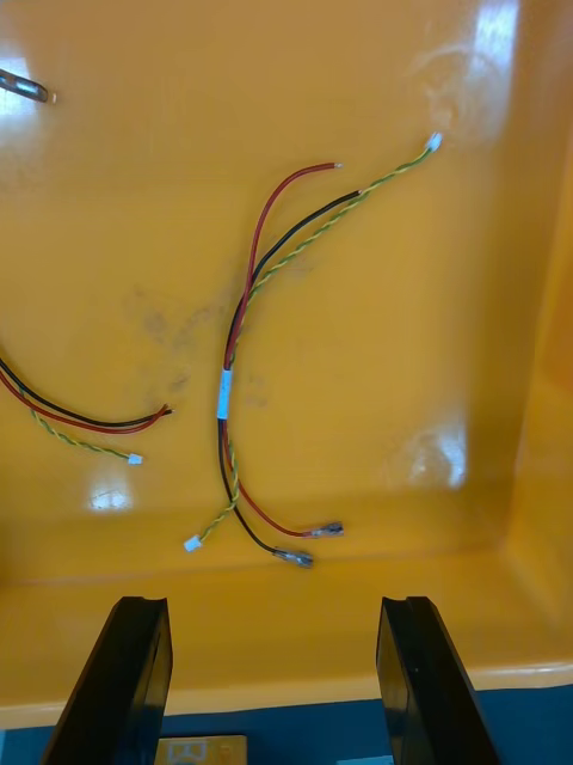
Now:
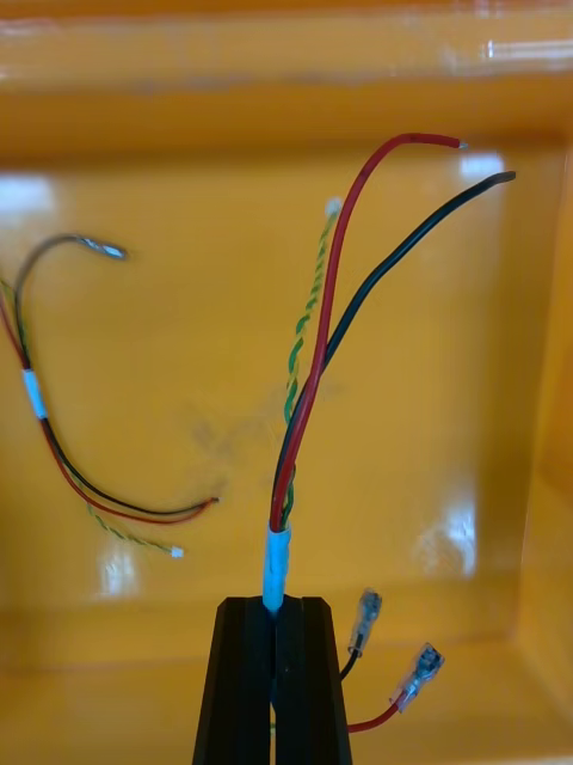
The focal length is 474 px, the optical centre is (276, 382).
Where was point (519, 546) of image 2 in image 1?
[514, 453]
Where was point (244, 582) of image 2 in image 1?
[211, 492]
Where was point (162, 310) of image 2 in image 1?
[96, 169]
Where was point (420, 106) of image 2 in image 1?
out of view
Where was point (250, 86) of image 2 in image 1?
out of view
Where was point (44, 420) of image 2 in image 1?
out of view
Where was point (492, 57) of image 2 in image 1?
out of view
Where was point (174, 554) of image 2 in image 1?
[132, 460]
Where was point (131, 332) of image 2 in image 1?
[61, 199]
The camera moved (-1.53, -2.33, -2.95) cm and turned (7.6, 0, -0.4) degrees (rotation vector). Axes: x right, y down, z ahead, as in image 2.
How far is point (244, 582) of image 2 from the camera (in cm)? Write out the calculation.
Same point in image 1: (211, 492)
Lens distortion: small
Without the rotation = (211, 492) rotated by (-7.6, 0, 0.4) degrees = (207, 560)
Parallax in x = 207 − 244 = -37 px
Pixels from centre = 207 − 276 = -69 px
Depth = (focal length × move right − pixels from centre × move ahead) ÷ parallax = (474 × (-1.53) − (-69) × (-2.95)) ÷ (-37) = (-725.22 − 203.55) ÷ (-37) = -928.77 ÷ (-37) = 25.1 cm
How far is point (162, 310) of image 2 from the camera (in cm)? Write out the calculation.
Same point in image 1: (96, 169)
Lens distortion: small
Without the rotation = (96, 169) rotated by (-7.6, 0, 0.4) degrees = (106, 240)
Parallax in y = 240 − 310 = -70 px
Pixels from centre = 240 − 382 = -142 px
Depth = (focal length × move down − pixels from centre × move ahead) ÷ parallax = (474 × (-2.33) − (-142) × (-2.95)) ÷ (-70) = (-1104.42 − 418.9) ÷ (-70) = -1523.32 ÷ (-70) = 21.8 cm
